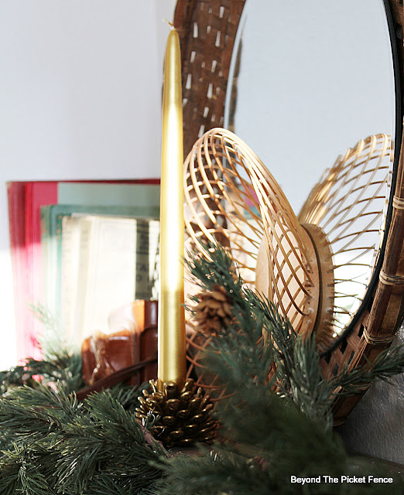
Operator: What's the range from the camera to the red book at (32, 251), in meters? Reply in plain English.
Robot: Looking through the camera, the red book at (32, 251) is about 0.742 meters away.
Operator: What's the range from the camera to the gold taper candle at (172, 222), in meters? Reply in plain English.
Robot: Looking through the camera, the gold taper candle at (172, 222) is about 0.505 meters away.
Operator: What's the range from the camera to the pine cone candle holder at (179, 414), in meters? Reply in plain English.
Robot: Looking through the camera, the pine cone candle holder at (179, 414) is about 0.483 meters away.
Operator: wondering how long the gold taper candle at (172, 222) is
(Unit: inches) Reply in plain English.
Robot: At full length, the gold taper candle at (172, 222) measures close to 9.7 inches.
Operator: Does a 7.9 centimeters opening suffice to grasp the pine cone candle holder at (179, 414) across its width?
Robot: Yep
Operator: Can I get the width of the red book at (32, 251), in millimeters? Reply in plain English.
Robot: The real-world width of the red book at (32, 251) is close to 167 millimeters.
